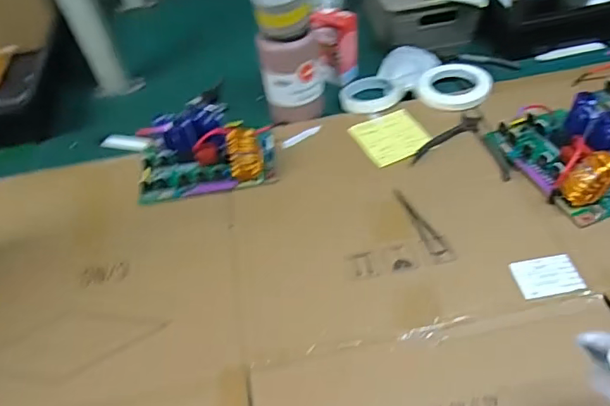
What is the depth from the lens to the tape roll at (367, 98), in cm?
78.0
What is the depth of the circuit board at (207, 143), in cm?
68.1
